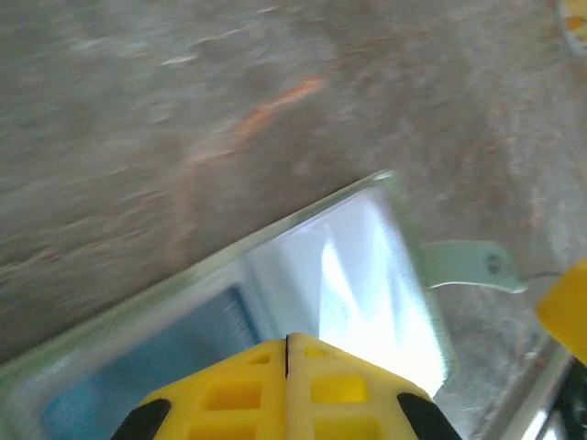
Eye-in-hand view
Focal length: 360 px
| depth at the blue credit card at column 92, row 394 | 8.6 centimetres. |
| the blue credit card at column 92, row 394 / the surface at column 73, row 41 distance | 9.2 centimetres. |
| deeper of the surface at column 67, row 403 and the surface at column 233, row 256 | The surface at column 233, row 256. |
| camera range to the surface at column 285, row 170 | 13.5 centimetres. |
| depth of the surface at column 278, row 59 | 14.1 centimetres. |
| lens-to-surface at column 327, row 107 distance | 15.4 centimetres. |
